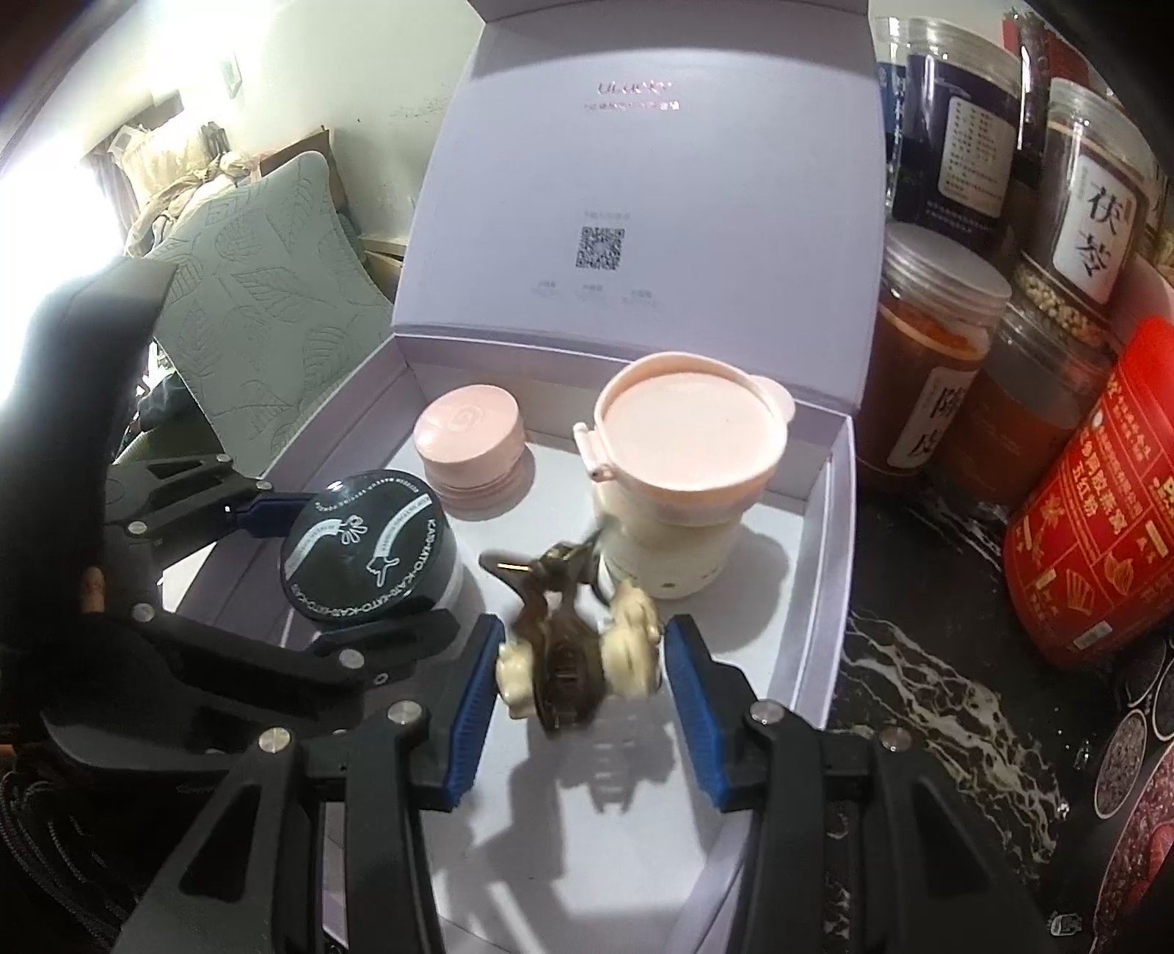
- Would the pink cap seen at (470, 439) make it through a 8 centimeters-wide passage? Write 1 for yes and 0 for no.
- 1
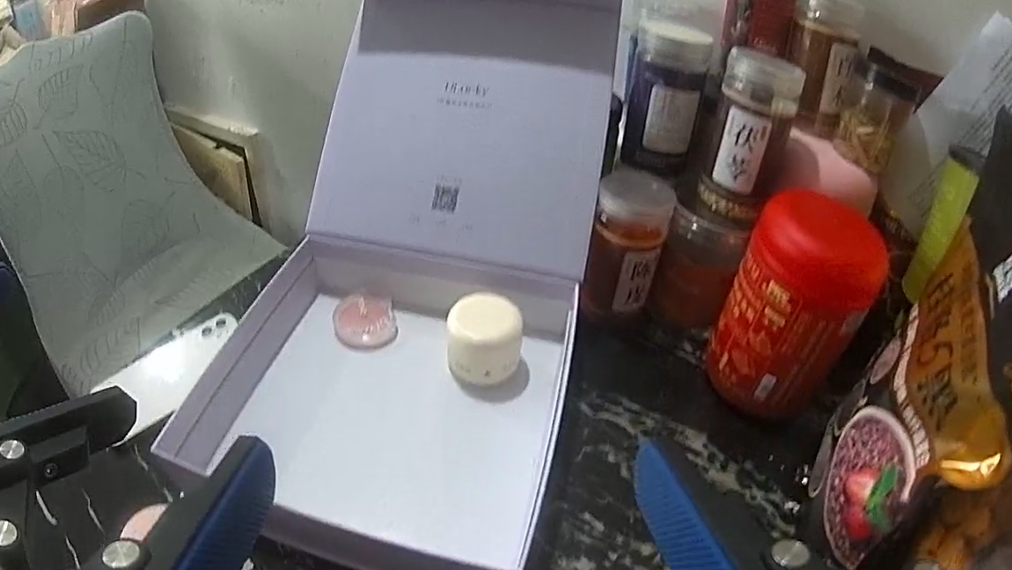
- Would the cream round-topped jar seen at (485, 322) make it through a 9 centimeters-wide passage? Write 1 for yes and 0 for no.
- 1
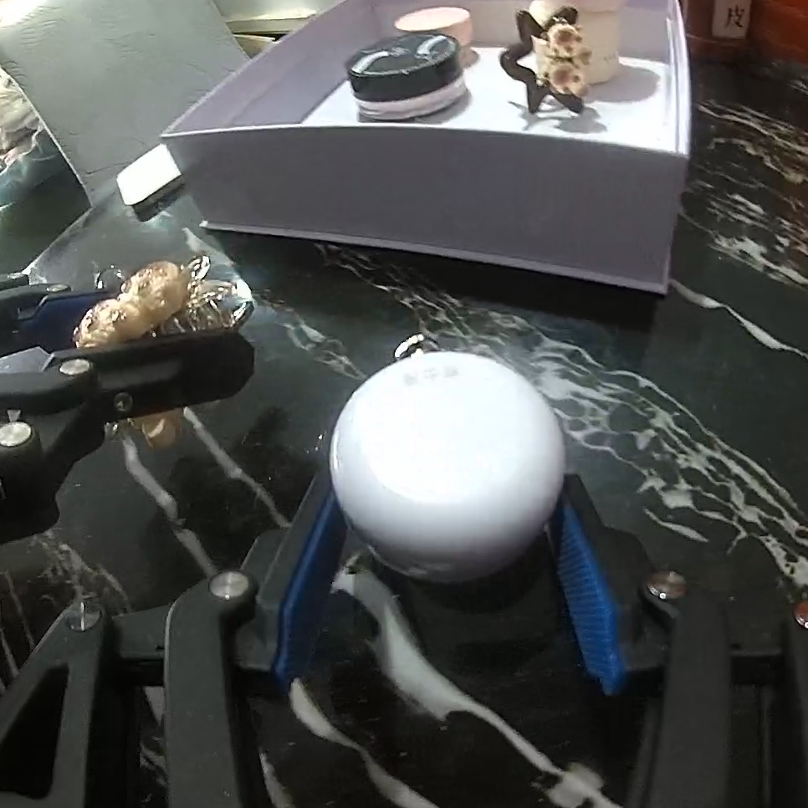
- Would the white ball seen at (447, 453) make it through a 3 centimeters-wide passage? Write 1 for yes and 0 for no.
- 0
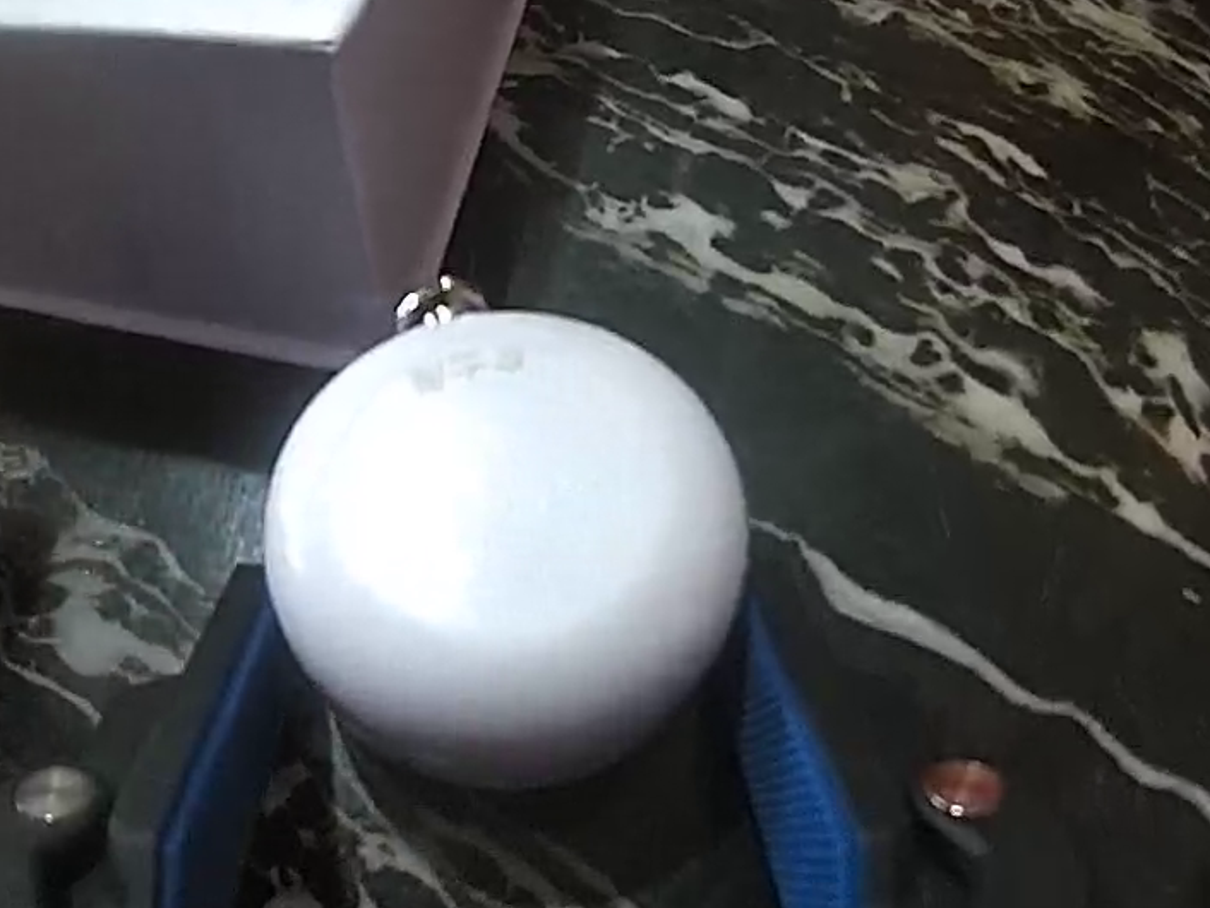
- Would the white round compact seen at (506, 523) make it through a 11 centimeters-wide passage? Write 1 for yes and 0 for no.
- 1
